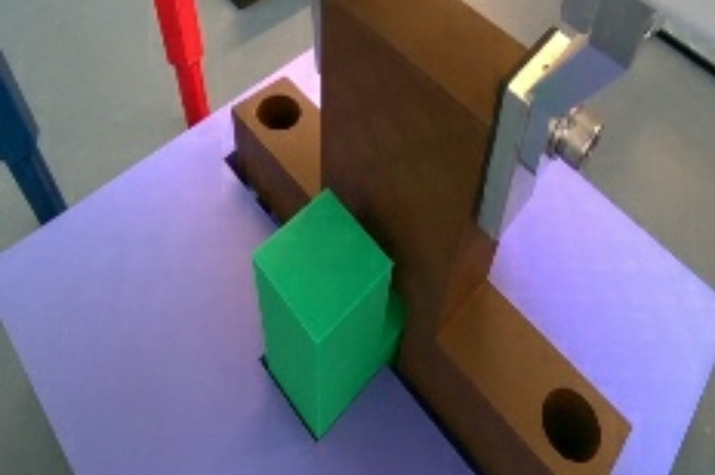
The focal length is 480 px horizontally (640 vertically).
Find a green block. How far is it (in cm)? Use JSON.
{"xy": [331, 322], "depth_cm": 13.5}
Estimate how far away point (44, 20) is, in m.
0.35
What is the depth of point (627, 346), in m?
0.20
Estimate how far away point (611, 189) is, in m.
0.32
